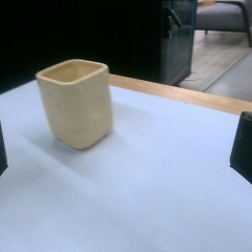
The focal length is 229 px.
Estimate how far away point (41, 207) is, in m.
0.265
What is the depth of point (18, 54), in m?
0.860
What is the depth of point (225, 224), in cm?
22.2
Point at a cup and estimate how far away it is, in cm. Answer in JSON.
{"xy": [76, 103], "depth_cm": 29.7}
